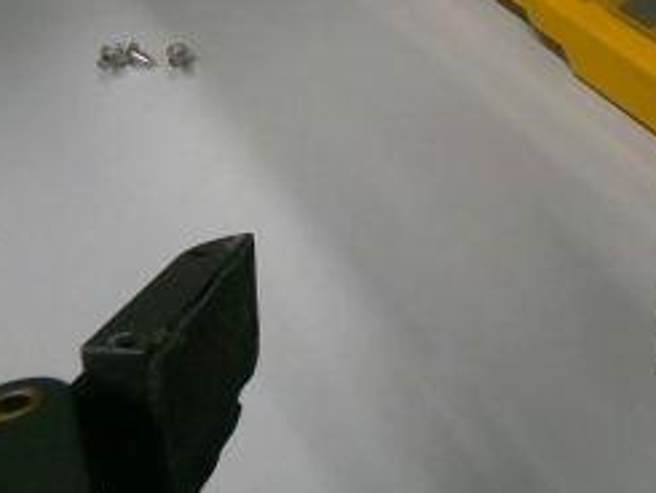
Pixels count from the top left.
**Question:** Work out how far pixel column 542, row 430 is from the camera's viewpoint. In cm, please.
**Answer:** 15.9 centimeters.

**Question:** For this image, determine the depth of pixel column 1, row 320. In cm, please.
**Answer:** 20.7 centimeters.

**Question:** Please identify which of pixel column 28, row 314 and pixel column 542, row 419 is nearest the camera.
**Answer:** Pixel column 542, row 419.

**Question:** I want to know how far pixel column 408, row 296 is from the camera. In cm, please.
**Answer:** 18.6 centimeters.

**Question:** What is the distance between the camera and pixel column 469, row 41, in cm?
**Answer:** 24.0 centimeters.

